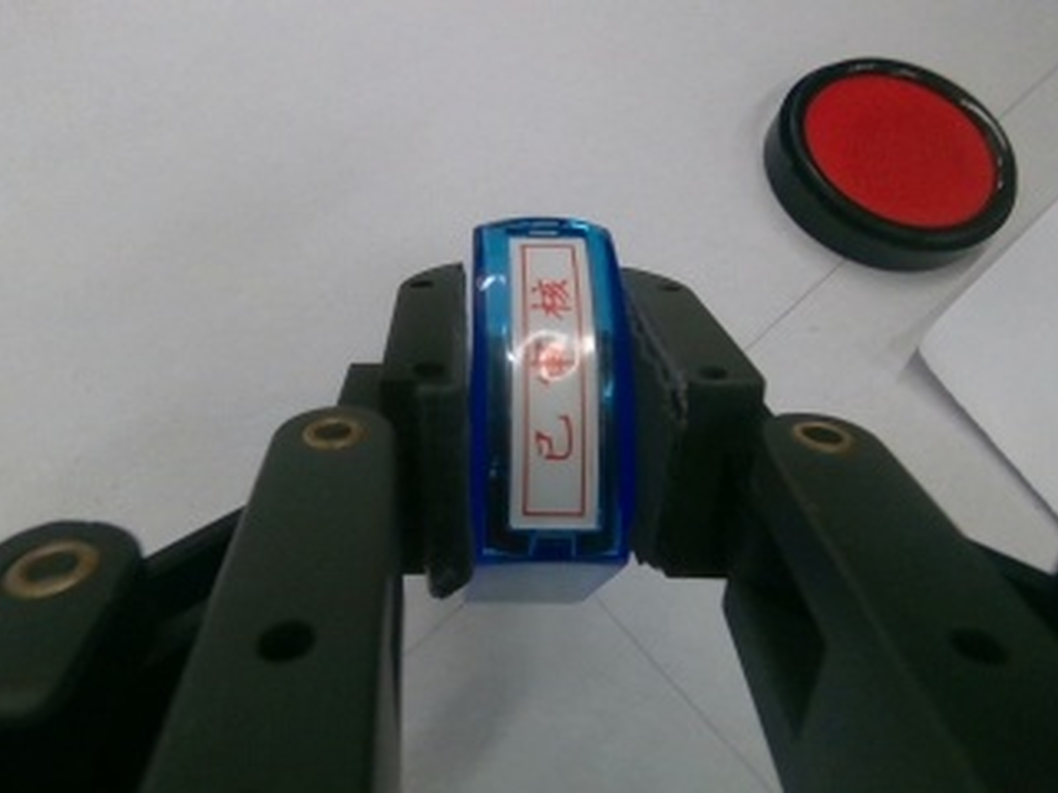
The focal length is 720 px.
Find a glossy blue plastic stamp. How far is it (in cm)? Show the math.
Location: (550, 358)
Endpoints: (552, 219), (552, 560)
Span in pixels = 560 - 219 = 341 px
Real span ~ 5.2 cm
Depth = focal length * real span / span in pixels = 720 * 5.2 / 341 = 11.0 cm
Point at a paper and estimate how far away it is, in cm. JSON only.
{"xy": [1056, 348], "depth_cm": 19.3}
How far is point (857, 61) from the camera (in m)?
0.213
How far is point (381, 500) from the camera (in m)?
0.069
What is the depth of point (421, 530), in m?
0.093
